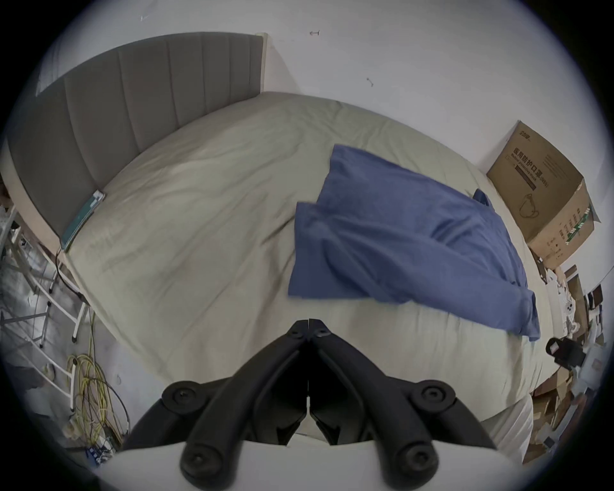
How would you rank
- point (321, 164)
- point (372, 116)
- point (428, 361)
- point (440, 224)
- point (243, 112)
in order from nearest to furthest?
point (428, 361), point (440, 224), point (321, 164), point (243, 112), point (372, 116)

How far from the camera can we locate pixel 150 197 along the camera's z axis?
23.6 cm

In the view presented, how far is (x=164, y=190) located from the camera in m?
0.249

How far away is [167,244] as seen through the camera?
0.635 feet

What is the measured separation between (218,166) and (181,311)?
0.870 ft

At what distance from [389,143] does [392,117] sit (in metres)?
0.504

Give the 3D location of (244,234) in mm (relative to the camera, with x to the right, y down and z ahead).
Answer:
(-79, -15, 219)

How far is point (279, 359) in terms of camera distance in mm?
70

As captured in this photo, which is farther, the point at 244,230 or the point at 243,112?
the point at 243,112

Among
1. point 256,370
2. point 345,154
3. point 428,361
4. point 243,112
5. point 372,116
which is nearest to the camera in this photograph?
point 256,370

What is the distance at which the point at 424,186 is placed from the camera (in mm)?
356

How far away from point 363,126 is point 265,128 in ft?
1.180

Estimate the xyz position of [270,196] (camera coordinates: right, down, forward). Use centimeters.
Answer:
(-5.6, -7.6, 26.5)

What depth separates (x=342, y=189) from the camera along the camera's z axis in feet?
0.979

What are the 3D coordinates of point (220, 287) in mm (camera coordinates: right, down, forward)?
(-92, 44, 176)

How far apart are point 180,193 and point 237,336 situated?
0.246 metres

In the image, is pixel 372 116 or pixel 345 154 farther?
pixel 372 116

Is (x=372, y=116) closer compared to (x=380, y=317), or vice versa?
(x=380, y=317)

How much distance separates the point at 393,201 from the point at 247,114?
0.536m

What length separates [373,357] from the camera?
6.32 inches

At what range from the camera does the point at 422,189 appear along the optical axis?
0.351 metres

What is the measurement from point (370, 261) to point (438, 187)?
12.98 inches

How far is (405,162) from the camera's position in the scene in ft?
1.387
